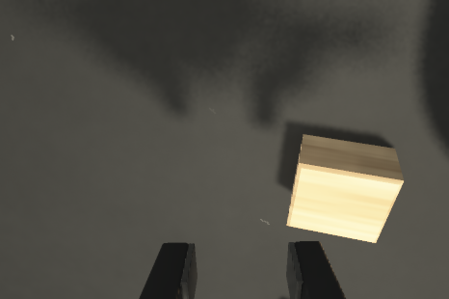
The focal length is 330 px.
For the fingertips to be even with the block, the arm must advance 0.04 m.
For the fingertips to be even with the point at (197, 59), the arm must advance 0.07 m.
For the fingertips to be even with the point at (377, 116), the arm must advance 0.06 m.
